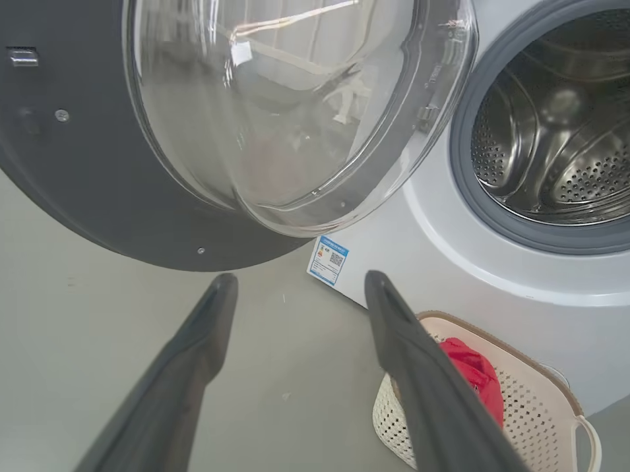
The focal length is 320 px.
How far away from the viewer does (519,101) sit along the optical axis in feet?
2.369

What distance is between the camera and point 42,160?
0.184m

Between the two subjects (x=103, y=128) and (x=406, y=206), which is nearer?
(x=103, y=128)

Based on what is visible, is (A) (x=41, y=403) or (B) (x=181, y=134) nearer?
(B) (x=181, y=134)

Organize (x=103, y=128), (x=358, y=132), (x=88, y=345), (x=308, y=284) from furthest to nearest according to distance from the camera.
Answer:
(x=308, y=284) → (x=88, y=345) → (x=358, y=132) → (x=103, y=128)

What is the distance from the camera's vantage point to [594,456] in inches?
17.29

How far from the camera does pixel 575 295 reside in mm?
492

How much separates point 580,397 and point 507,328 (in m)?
0.164

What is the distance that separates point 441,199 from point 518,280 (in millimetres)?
177

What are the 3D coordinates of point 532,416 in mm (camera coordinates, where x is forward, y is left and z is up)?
(549, -362, -303)

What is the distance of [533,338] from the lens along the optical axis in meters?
0.541

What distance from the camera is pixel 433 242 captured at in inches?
21.77

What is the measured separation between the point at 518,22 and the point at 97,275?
0.788 metres

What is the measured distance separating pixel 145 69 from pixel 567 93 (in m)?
0.813

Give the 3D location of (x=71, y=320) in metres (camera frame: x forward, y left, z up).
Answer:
(0.532, 0.420, -0.147)

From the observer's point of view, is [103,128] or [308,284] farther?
[308,284]

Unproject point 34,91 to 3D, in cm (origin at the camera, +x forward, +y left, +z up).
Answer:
(16.1, 15.2, 7.9)

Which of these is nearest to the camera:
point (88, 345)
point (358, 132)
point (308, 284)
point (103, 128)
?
point (103, 128)

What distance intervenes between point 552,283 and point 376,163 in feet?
1.156

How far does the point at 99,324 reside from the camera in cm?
54.1

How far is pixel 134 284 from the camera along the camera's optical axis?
620 mm

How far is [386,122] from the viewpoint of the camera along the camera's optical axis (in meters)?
0.381

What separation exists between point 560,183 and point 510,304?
0.369 m
